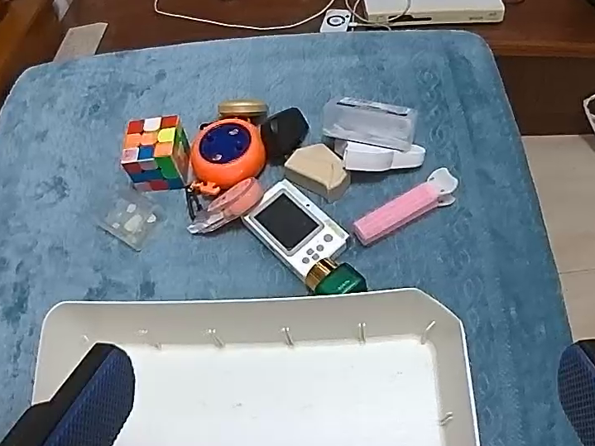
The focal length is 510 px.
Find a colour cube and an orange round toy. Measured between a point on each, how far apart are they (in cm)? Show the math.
Colour cube: pixel (155, 151), depth ~ 46.4 cm
Orange round toy: pixel (227, 155), depth ~ 48.2 cm
Offset across the image ~ 6.8 cm
Depth offset = 48.2 - 46.4 = 1.8 cm
Total distance = sqrt(offset across the image**2 + depth offset**2) = sqrt(6.8**2 + 1.8**2) = 7.0 cm
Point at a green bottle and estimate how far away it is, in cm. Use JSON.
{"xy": [337, 279], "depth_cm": 40.6}
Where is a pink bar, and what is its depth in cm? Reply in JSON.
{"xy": [403, 211], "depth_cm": 45.6}
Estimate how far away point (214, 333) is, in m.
0.388
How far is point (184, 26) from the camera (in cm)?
113.5
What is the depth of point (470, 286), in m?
0.435
